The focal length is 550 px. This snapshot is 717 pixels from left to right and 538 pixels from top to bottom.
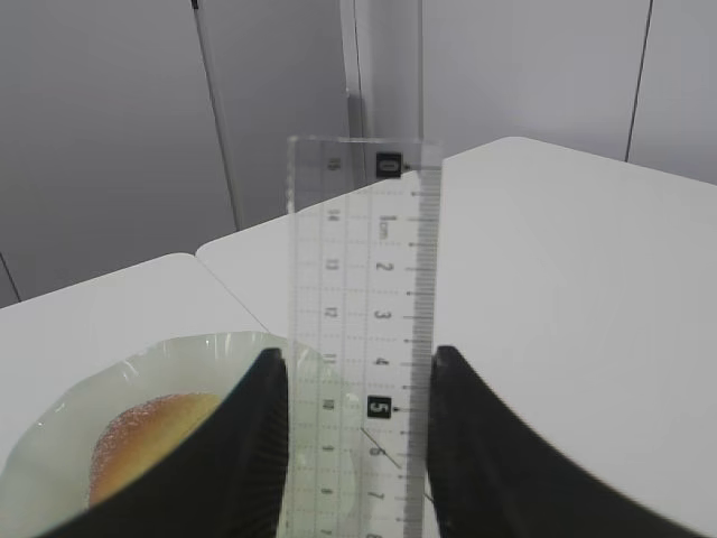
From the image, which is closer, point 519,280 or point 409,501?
point 409,501

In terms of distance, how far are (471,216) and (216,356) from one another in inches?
15.99

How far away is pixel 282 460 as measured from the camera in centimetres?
10.1

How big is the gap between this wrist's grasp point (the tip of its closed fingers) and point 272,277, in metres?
0.51

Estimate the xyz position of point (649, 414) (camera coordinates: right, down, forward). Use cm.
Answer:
(20.9, 12.1, 40.2)

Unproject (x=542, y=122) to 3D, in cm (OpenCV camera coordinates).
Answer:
(32.4, -22.3, 98.6)

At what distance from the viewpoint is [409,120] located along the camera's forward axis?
4.153ft

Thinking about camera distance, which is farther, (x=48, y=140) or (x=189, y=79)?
(x=189, y=79)

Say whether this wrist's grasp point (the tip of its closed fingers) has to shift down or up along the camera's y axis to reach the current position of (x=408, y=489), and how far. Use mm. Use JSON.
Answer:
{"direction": "down", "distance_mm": 27}

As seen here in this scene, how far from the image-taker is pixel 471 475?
78 millimetres

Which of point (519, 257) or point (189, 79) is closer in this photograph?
point (519, 257)

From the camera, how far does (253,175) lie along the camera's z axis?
1187 millimetres

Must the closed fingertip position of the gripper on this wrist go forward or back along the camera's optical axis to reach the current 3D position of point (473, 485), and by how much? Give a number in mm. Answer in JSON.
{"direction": "back", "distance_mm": 45}

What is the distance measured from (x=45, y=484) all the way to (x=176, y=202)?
31.82 inches

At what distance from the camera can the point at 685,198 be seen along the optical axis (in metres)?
0.71

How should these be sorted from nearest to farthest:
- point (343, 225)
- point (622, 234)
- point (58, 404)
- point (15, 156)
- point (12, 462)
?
point (343, 225)
point (12, 462)
point (58, 404)
point (622, 234)
point (15, 156)

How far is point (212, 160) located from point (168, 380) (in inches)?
29.67

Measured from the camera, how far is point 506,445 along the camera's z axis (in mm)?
80

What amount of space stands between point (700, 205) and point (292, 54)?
0.82m

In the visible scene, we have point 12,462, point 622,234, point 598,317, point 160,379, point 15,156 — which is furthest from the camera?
point 15,156

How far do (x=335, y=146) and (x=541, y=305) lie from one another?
463 mm

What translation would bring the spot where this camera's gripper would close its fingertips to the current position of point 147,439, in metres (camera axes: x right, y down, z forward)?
(-0.128, 0.091, 0.215)

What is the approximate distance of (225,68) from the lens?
1069 millimetres

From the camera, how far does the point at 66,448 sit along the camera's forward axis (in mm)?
368

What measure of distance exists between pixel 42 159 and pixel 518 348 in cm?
86.5

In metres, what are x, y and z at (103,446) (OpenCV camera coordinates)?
(-0.154, 0.119, 0.332)

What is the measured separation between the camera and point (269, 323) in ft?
1.77
